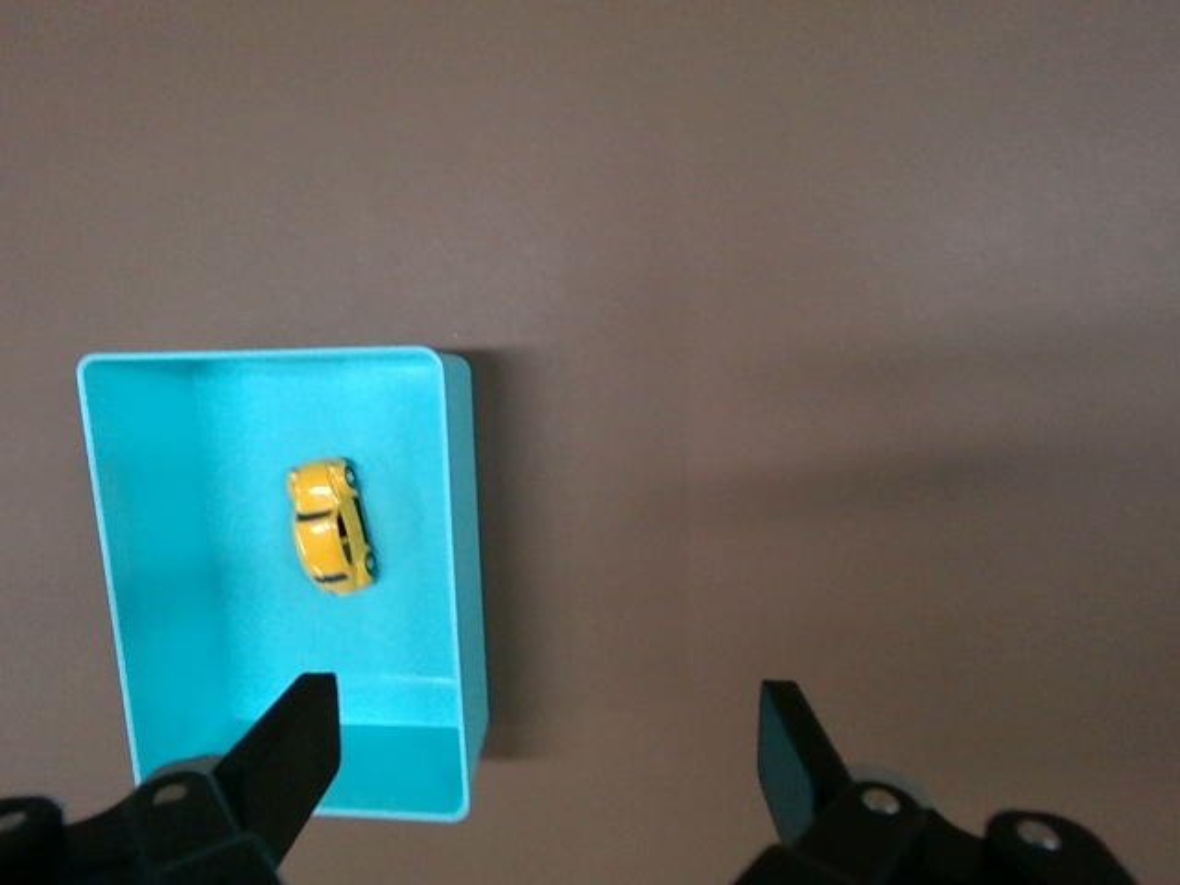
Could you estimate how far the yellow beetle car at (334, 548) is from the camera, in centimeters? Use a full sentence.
Seen from the camera, the yellow beetle car at (334, 548) lies at a depth of 52.8 cm.

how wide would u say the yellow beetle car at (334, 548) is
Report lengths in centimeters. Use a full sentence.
For the yellow beetle car at (334, 548), the width is 4.8 cm.

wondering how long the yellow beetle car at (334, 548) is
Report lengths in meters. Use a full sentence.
The longest side of the yellow beetle car at (334, 548) is approximately 0.101 m.

